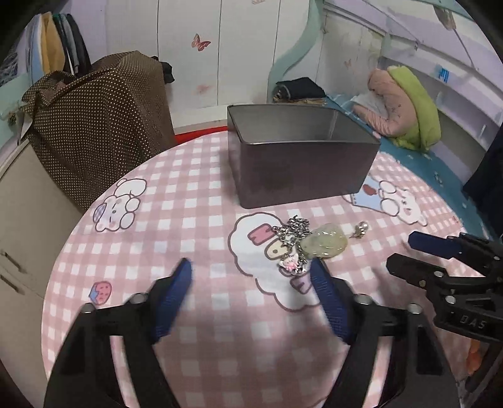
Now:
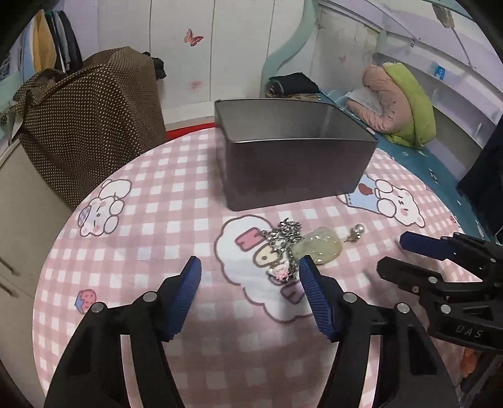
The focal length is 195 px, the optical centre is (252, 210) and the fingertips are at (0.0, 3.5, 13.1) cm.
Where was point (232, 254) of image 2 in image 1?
[245, 248]
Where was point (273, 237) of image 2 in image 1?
[283, 232]
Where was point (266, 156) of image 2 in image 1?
[277, 157]
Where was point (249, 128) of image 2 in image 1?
[259, 132]
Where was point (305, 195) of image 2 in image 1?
[312, 194]
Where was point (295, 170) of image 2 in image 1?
[303, 171]
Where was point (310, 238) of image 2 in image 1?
[317, 233]
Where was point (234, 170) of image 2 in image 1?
[248, 171]
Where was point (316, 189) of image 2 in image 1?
[322, 188]
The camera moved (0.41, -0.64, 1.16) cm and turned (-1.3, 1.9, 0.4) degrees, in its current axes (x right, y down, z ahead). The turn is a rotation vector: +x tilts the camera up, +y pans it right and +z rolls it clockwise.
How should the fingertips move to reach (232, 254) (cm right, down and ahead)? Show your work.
Same point in image 1: (245, 248)
Lens distortion: too large to triangulate
Depth by eye ≈ 14.5 cm
Right of the camera = (x − centre x) × depth ÷ focal length = (232 − 252) × 14.5 ÷ 195 = -1.5 cm
Down from the camera = (y − centre y) × depth ÷ focal length = (254 − 210) × 14.5 ÷ 195 = 3.3 cm
From the fingertips = (right, down, depth) − fingertips = (-1.5, 3.3, 14.5) − (0.0, 3.5, 13.1) = (-1.5, -0.2, 1.4) cm
Would the fingertips close on that exact spot? maybe
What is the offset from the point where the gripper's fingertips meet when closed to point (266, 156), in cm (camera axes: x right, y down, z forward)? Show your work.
Same point in image 1: (277, 157)
Lens distortion: small
Corrected for the turn = (277, 157) rotated by (1.3, -1.9, -0.4) degrees = (270, 152)
Shift in x = 270 − 266 = 4 px, too small to triangulate
Depth by eye ≈ 13.4 cm
Right of the camera = (x − centre x) × depth ÷ focal length = (266 − 252) × 13.4 ÷ 195 = 1.0 cm
Down from the camera = (y − centre y) × depth ÷ focal length = (156 − 210) × 13.4 ÷ 195 = -3.7 cm
From the fingertips = (right, down, depth) − fingertips = (1.0, -3.7, 13.4) − (0.0, 3.5, 13.1) = (1.0, -7.2, 0.3) cm
Would the fingertips close on that exact spot? no
